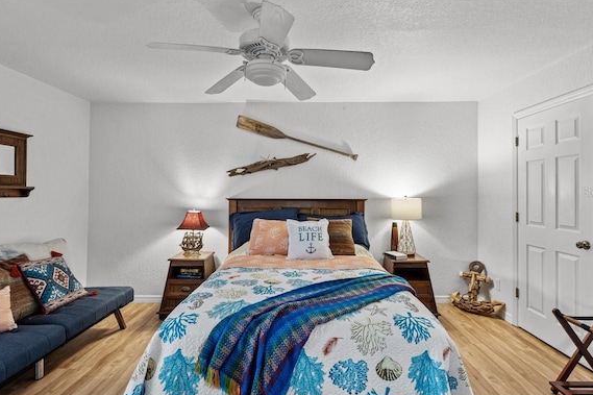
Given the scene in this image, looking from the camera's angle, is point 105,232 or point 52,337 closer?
point 52,337

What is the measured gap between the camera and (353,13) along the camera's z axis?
216 centimetres

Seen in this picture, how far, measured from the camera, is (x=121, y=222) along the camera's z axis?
4.25 meters

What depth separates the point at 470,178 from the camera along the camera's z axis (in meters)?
4.19

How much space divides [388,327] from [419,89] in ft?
9.05

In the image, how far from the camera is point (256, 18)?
2.09 metres

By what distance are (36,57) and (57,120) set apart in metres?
0.98

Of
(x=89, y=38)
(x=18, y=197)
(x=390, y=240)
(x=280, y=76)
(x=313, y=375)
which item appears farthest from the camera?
(x=390, y=240)

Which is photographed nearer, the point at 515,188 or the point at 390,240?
the point at 515,188

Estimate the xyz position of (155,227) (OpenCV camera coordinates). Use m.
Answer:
(-1.69, 0.36, 4.24)

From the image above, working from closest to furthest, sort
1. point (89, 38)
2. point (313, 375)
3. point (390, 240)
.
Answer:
point (313, 375) < point (89, 38) < point (390, 240)

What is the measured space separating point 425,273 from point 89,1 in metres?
3.70

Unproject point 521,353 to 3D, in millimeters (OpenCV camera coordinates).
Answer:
(1866, 1295, 2903)

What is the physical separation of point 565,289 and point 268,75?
2.92 m

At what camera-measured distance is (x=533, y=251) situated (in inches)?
129

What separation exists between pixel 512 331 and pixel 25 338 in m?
3.96

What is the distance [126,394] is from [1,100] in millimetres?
2858

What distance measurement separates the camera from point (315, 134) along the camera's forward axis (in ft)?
13.9

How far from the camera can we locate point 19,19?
2.28 metres

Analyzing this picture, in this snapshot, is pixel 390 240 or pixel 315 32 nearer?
pixel 315 32

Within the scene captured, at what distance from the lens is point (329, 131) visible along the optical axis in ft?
13.8

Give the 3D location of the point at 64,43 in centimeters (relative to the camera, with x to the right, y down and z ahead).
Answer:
(-174, -116, 263)

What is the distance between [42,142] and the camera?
3.56 metres
